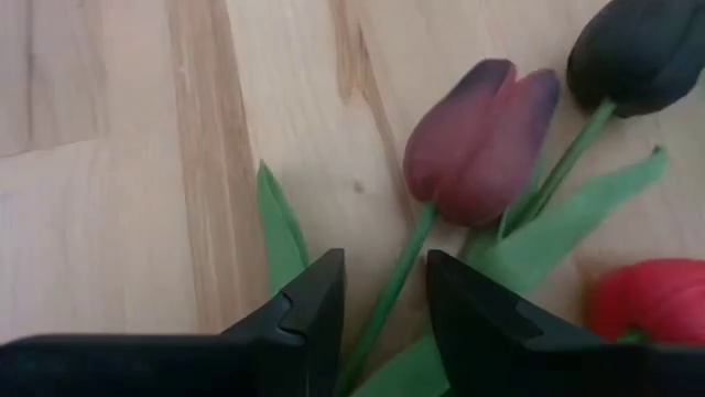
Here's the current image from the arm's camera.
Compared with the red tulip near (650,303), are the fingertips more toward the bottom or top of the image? The fingertips are nearer the top of the image than the red tulip near (650,303).
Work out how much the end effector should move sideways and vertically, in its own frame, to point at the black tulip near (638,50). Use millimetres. It's 67 mm right and 60 mm up.
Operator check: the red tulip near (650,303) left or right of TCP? Right, as far as I can tell.
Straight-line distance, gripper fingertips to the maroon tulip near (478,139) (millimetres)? 45 mm away.
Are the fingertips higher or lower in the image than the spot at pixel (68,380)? The fingertips are higher in the image.
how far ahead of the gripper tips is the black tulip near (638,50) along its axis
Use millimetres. 9 mm.
